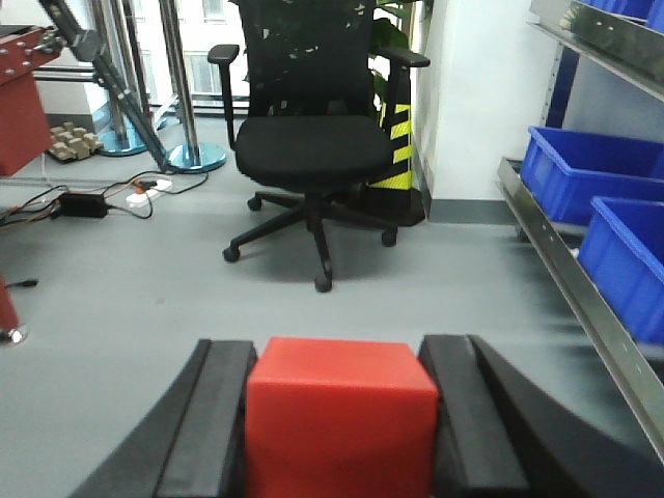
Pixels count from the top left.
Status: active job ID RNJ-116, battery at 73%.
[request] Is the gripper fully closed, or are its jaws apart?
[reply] The gripper's jaws are apart, with a red block between them.
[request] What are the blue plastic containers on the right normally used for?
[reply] They are normally used for storing and carrying items.
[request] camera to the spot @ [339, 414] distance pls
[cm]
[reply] 9 cm
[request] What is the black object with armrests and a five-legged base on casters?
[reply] An office chair
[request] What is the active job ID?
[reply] The active job ID is RNJ-116.
